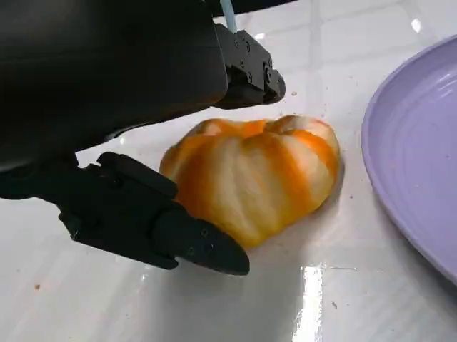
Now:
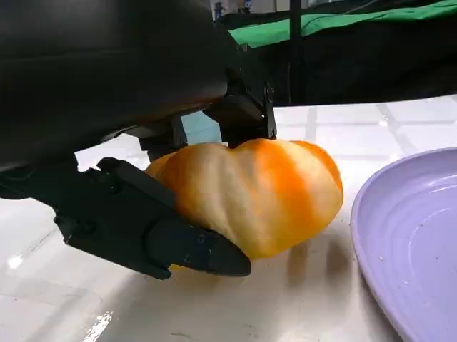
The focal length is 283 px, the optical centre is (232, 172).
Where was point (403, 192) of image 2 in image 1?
[414, 93]
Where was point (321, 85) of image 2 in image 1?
out of view
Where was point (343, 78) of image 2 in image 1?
out of view
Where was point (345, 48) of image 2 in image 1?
out of view
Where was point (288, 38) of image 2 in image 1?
out of view
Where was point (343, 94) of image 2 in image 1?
out of view
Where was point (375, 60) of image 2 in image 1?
out of view
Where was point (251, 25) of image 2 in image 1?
out of view
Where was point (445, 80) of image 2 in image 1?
out of view
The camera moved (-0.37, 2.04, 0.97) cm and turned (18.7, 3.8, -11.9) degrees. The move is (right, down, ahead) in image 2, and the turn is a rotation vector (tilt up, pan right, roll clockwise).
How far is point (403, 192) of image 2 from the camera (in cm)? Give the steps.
Same point in image 1: (414, 93)
Lens distortion: small
With the camera's turn undone = (414, 93) rotated by (-18.7, -3.8, 11.9) degrees = (388, 223)
Parallax in y = 223 - 192 = 31 px
Pixels from centre = 223 - 172 = 51 px
Depth = (focal length × move down - pixels from centre × move ahead) / parallax = (283 × 2.04 - 51 × 0.97) / 31 = (577.32 - 49.47) / 31 = 527.85 / 31 = 17.0 cm
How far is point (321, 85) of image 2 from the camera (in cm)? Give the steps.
Same point in image 1: out of view, so can't triangulate
Depth ≈ 62.9 cm
